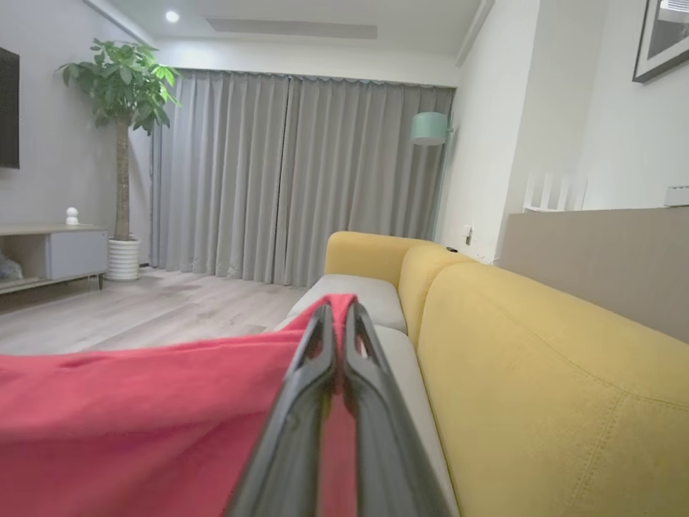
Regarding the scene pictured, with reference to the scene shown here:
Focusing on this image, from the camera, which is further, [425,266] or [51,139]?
[51,139]

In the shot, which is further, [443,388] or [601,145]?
[601,145]

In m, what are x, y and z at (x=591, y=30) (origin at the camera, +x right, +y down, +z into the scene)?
(1.010, -0.934, 1.498)

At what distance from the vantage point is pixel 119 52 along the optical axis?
279.7cm

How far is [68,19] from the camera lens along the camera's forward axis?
260.2 cm

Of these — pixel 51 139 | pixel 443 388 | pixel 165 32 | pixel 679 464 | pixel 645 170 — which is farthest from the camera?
pixel 165 32

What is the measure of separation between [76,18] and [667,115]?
3673 millimetres

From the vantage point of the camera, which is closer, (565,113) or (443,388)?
(443,388)

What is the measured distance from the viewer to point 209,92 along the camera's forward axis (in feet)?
11.924

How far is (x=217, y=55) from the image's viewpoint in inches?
139.79

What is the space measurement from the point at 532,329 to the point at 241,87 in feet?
12.340

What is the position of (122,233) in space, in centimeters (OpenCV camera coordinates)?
(-200.3, -23.0, 315.0)

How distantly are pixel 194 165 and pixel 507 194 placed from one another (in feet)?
10.429

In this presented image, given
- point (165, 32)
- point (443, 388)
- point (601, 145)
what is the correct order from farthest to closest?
point (165, 32)
point (601, 145)
point (443, 388)

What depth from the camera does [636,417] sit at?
0.354 metres

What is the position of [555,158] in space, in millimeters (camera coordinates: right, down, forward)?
(896, -424, 1549)

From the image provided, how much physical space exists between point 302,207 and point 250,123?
96.8cm

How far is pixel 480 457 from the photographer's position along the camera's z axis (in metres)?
0.571

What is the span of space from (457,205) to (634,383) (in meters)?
2.347

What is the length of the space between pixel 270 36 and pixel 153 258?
2.534 meters

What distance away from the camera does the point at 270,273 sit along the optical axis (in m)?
3.743

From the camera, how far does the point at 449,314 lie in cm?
101.2

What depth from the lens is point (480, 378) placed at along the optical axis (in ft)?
2.150
